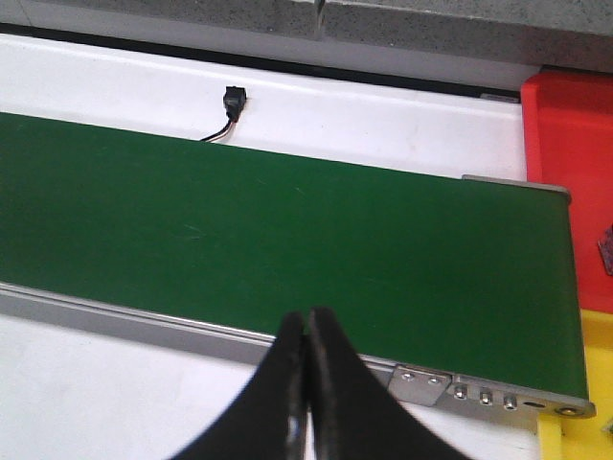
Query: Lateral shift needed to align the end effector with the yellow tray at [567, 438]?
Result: 17.3 cm right
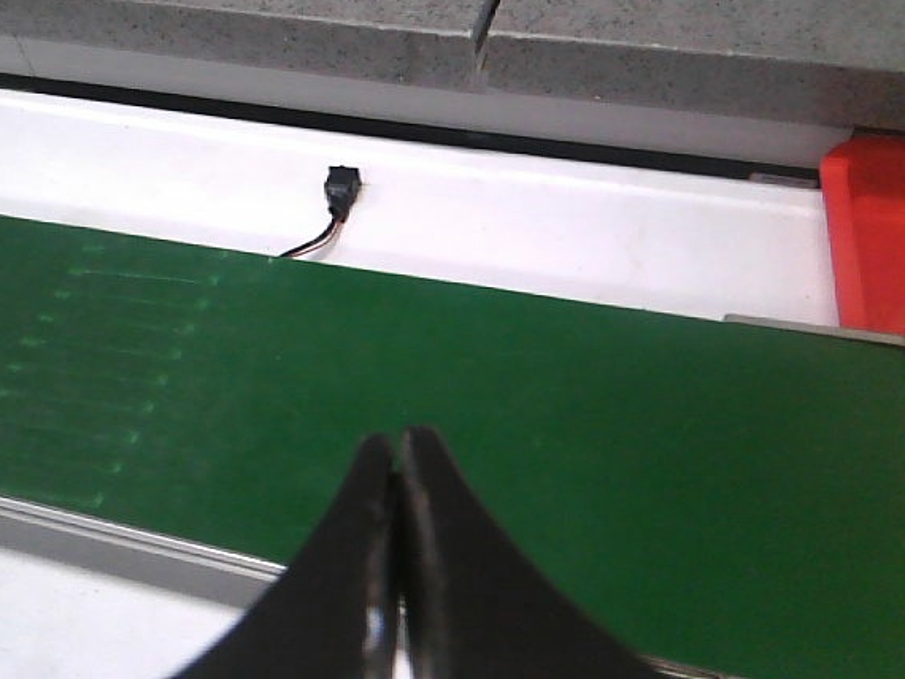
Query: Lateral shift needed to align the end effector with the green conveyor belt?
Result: 11.4 cm right
